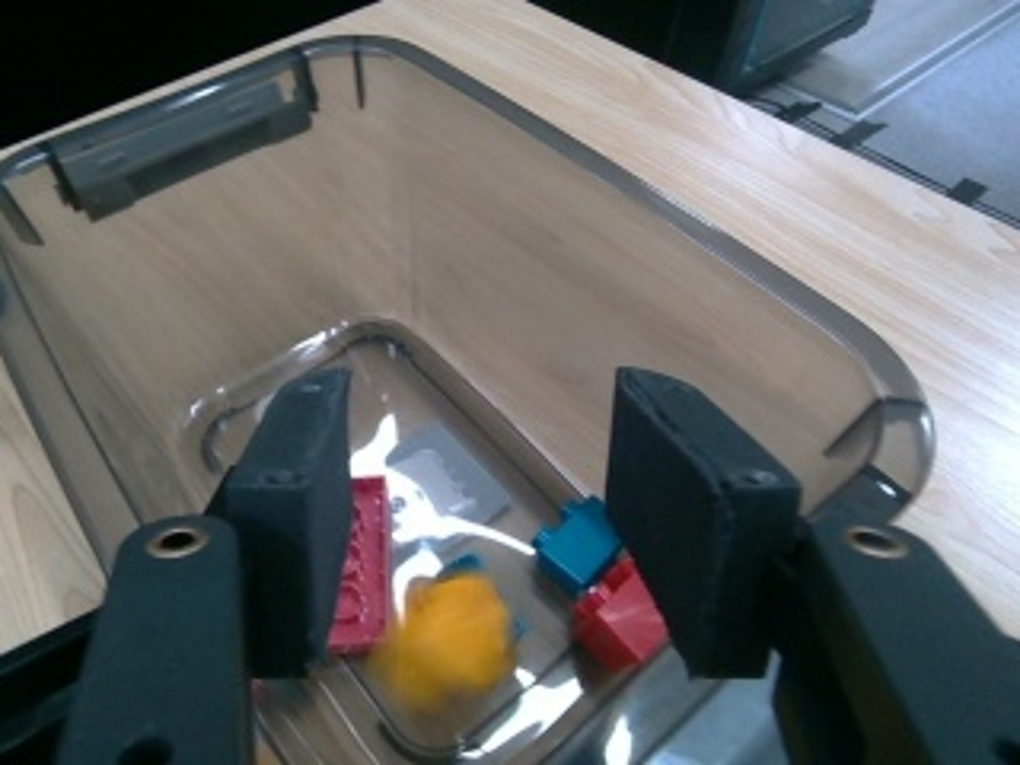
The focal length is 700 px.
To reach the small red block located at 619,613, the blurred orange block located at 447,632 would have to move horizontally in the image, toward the right.
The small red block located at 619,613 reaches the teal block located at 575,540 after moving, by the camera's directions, 1 cm left, 2 cm up and 3 cm forward.
